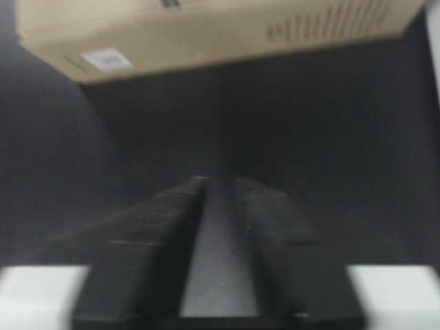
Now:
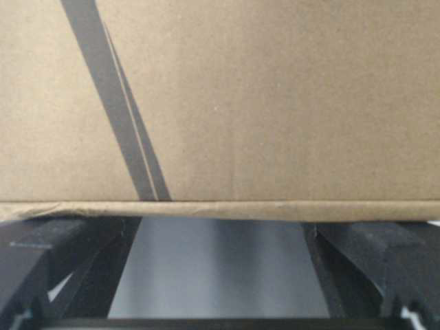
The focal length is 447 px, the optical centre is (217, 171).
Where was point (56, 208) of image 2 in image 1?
moved
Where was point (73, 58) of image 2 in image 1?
out of view
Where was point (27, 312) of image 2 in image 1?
on the gripper
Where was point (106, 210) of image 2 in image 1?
moved
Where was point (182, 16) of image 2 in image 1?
out of view
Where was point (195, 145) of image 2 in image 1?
out of view
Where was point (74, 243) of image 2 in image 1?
on the gripper
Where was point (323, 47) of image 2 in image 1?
out of view
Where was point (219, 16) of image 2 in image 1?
out of view
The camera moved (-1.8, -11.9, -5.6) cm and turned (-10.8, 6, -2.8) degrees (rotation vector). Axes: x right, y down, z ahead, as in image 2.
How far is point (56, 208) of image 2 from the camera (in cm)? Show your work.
Same point in image 1: it moved, so can't triangulate
Depth ≈ 9.6 cm
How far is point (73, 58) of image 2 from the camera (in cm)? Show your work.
Same point in image 1: out of view, so can't triangulate
Depth ≈ 8.8 cm
